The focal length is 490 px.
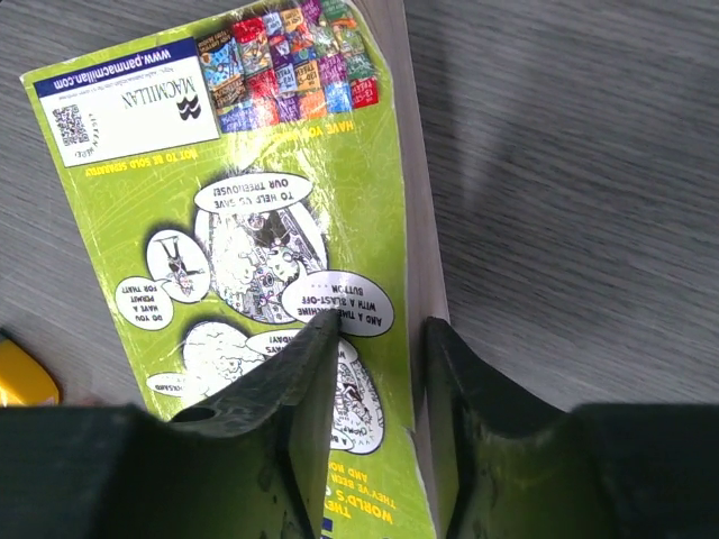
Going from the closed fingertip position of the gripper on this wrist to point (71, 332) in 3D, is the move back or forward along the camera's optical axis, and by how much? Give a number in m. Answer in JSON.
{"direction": "forward", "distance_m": 0.103}

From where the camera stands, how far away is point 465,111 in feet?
0.46

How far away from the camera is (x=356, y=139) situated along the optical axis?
12.6cm

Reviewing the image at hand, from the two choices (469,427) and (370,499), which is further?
(370,499)

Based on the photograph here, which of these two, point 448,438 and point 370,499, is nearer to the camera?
point 448,438

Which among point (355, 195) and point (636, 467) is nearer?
point (636, 467)

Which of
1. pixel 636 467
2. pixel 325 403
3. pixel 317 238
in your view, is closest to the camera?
pixel 636 467

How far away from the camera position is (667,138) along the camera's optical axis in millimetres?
122

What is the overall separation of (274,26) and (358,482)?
0.14 metres

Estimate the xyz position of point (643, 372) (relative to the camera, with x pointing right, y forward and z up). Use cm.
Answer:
(8.8, 14.5, -3.2)

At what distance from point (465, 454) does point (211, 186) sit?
0.368 ft

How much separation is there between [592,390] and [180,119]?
154 millimetres

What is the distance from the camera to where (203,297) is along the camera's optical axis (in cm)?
16.8

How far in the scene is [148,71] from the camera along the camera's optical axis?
0.14m

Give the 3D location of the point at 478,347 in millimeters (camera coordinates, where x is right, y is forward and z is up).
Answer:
(41, 164, -27)

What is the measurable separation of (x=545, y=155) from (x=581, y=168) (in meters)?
0.01

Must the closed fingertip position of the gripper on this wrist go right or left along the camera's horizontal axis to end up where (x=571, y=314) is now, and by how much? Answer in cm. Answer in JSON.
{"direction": "right", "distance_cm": 6.0}

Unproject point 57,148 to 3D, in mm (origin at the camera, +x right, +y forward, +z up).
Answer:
(-102, 171, 41)

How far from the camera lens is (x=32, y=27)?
0.19m

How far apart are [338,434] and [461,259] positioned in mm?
71

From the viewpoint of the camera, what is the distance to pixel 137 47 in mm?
145

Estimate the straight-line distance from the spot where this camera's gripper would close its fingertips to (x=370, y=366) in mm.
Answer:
13

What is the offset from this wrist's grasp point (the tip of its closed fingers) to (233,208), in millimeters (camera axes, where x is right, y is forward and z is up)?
(-45, 1, 36)

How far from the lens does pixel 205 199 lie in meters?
0.15

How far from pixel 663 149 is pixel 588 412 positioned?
11.5 cm

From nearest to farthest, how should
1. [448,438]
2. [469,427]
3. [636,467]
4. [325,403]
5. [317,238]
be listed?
[636,467] < [469,427] < [448,438] < [325,403] < [317,238]

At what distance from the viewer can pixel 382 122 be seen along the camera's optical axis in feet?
0.40
